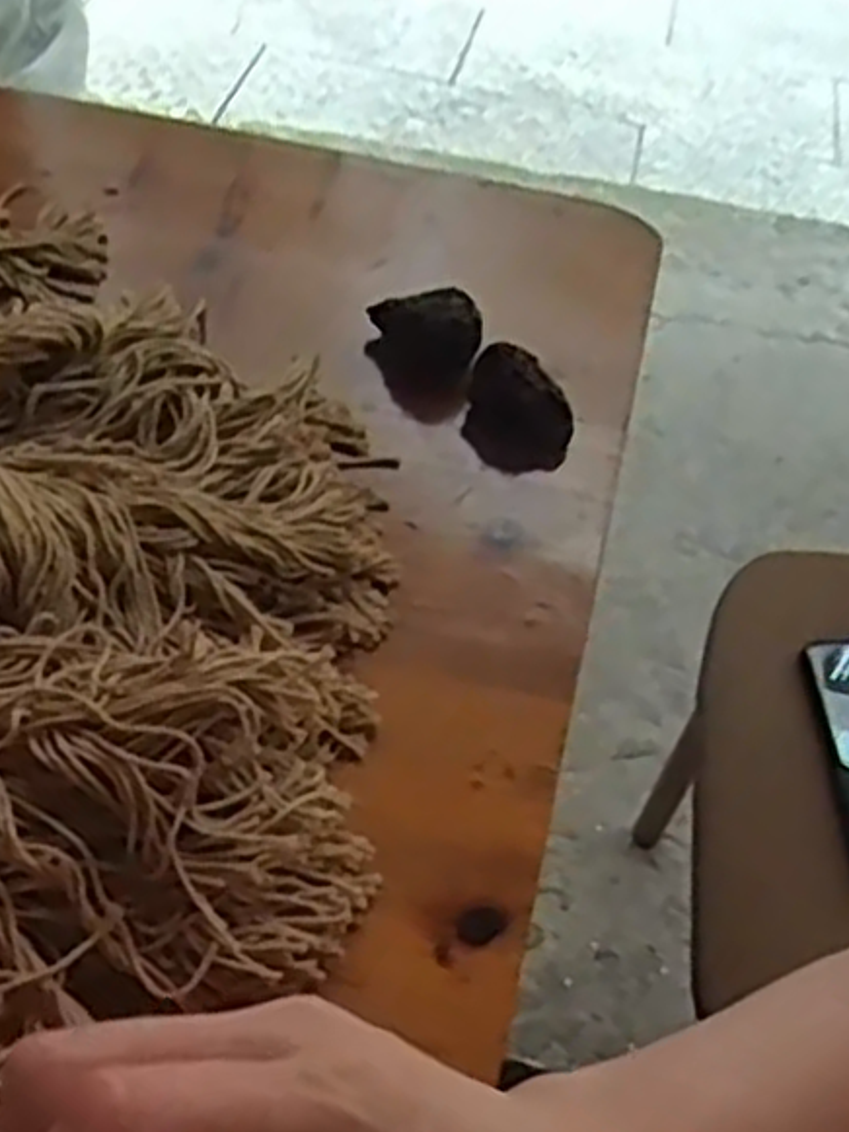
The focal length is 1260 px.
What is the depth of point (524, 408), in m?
0.457
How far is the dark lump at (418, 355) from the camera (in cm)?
48.4
